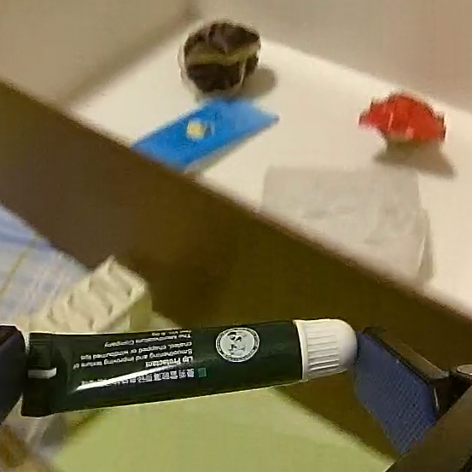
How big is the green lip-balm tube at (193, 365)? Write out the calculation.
True span: about 7.0 cm
Endpoints: (27, 374), (354, 358)
Span in the image = sqrt((354 - 27)^2 + (374 - 358)^2) = 327 px
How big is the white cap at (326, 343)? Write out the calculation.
True span: about 1.2 cm
Endpoints: (323, 318), (330, 374)
Span in the image = sqrt((330 - 323)^2 + (374 - 318)^2) = 56 px
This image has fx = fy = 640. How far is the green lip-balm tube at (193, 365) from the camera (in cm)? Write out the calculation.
Depth = focal length * true span / span in the image = 640 * 7.0 / 327 = 13.7 cm
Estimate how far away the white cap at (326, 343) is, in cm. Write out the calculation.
Depth = focal length * true span / span in the image = 640 * 1.2 / 56 = 13.7 cm
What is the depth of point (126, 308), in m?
0.275
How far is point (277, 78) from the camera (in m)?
0.452
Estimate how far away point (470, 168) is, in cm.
36.4
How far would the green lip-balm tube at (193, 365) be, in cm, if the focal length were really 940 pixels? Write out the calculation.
Depth = focal length * true span / span in the image = 940 * 7.0 / 327 = 20.1 cm
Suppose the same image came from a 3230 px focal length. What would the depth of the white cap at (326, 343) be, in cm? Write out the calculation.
Depth = focal length * true span / span in the image = 3230 * 1.2 / 56 = 69.2 cm
